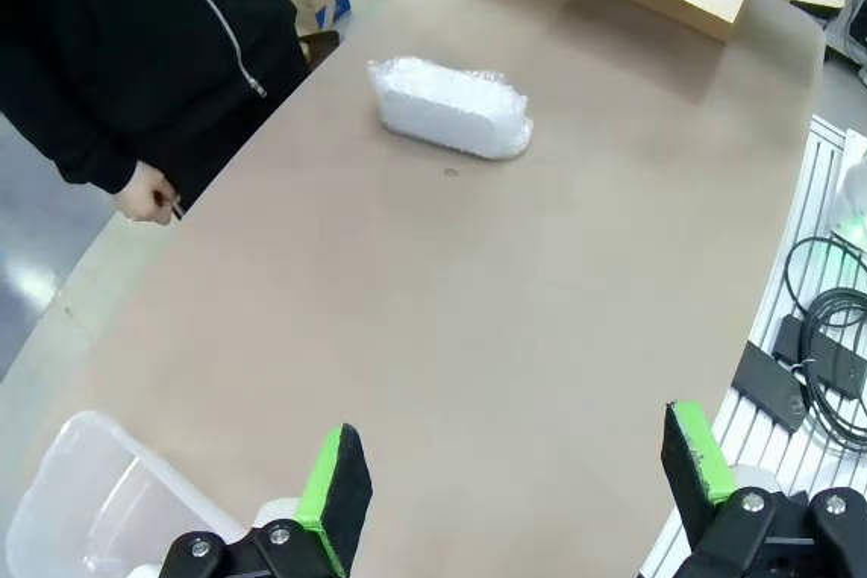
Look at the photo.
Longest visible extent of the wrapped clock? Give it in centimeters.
about 17.2 cm
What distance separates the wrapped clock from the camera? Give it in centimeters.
about 52.8 cm
